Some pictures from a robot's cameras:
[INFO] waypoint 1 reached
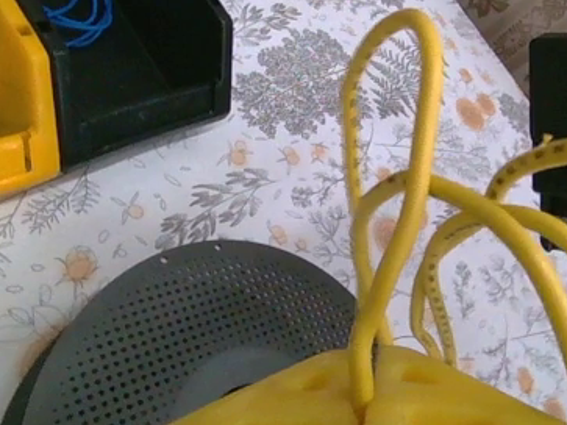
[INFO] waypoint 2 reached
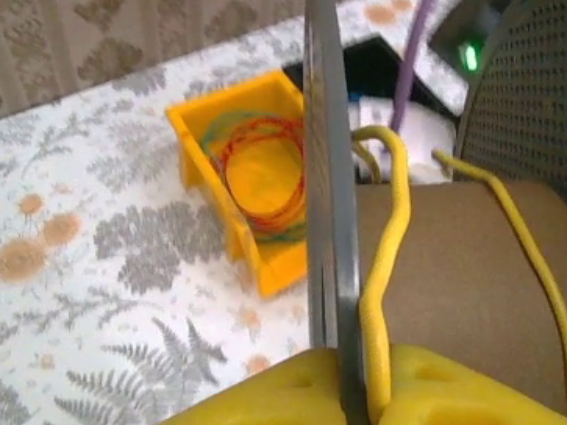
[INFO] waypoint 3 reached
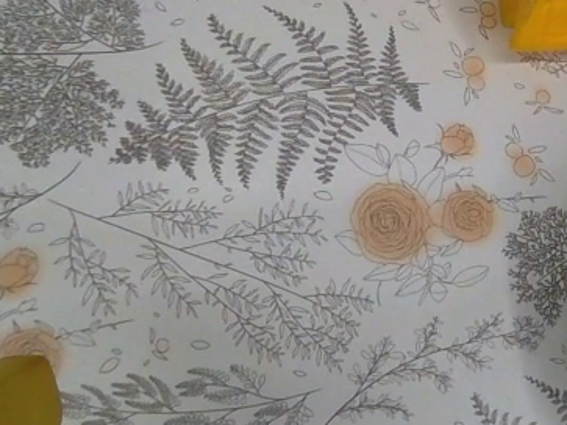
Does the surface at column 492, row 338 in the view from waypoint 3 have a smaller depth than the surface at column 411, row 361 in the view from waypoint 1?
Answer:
no
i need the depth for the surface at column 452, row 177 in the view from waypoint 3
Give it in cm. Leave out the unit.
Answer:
30.9
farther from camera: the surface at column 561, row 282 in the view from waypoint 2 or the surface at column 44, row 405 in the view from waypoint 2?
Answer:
surface at column 44, row 405 in the view from waypoint 2
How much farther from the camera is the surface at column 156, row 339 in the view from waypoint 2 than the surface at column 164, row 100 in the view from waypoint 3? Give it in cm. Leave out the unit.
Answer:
20.9
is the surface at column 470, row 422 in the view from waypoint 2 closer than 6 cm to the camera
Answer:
no
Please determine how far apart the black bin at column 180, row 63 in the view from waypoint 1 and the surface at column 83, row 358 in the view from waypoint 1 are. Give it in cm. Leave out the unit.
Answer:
21.8
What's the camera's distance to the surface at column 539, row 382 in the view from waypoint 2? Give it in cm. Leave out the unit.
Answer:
12.0
